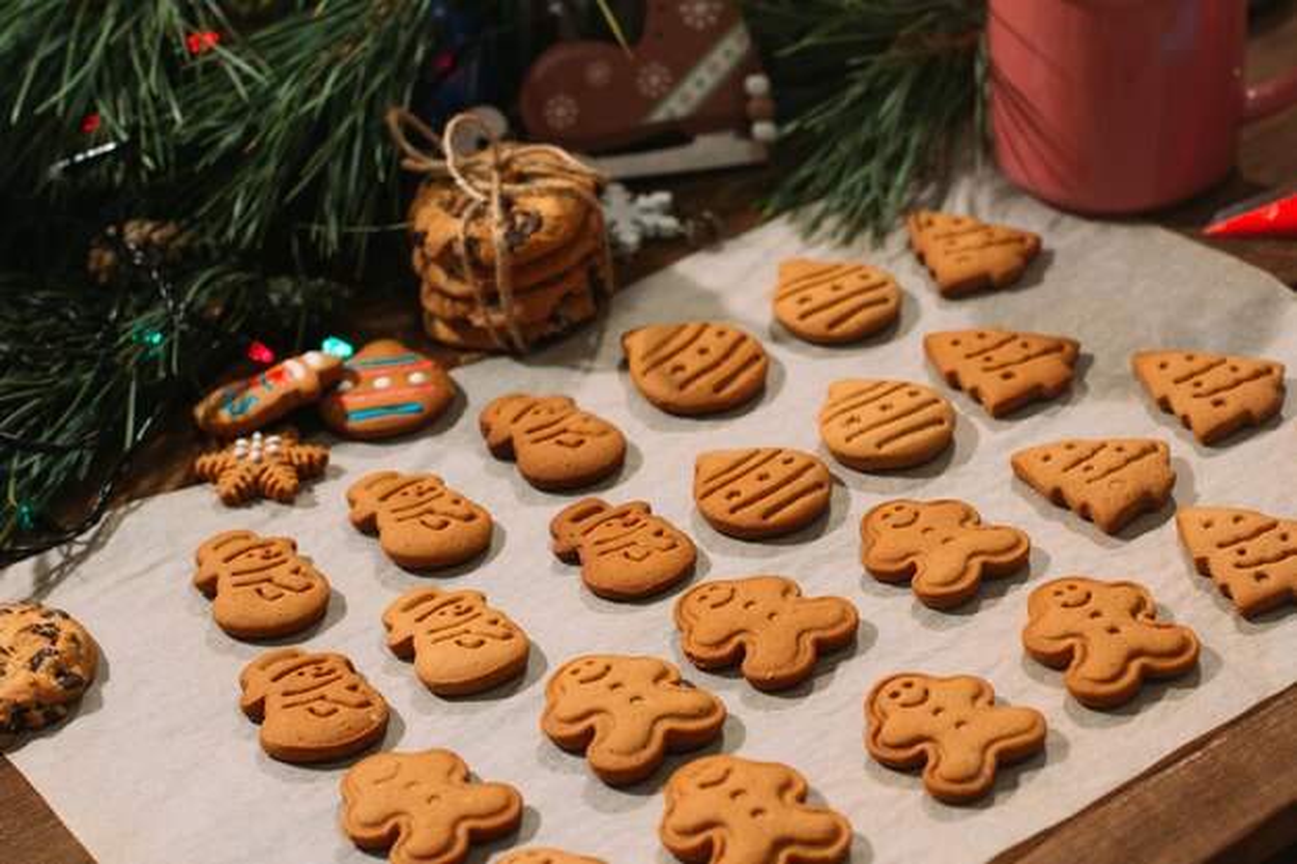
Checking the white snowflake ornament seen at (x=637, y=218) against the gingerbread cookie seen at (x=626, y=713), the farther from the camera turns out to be the white snowflake ornament.
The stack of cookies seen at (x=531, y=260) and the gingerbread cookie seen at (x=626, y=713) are 24.0 cm apart.
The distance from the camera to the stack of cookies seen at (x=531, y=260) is 114.5 cm.
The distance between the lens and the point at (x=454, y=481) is 111.1 cm.
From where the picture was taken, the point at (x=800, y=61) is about 127.6 cm away.
